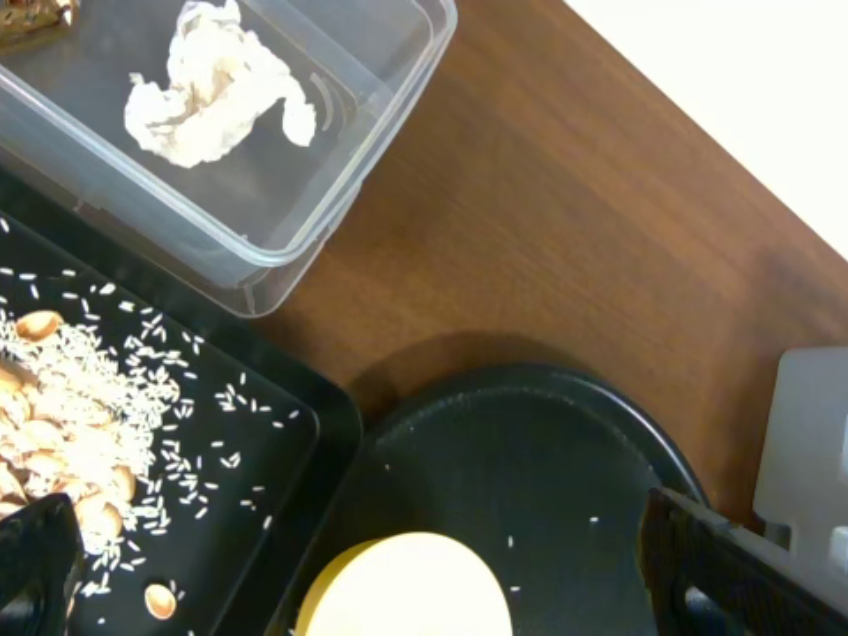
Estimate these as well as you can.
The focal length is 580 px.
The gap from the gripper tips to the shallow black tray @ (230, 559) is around twenty-three centimetres.
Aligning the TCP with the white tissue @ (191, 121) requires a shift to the left.
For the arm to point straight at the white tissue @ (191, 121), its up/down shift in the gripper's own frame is three centimetres up.
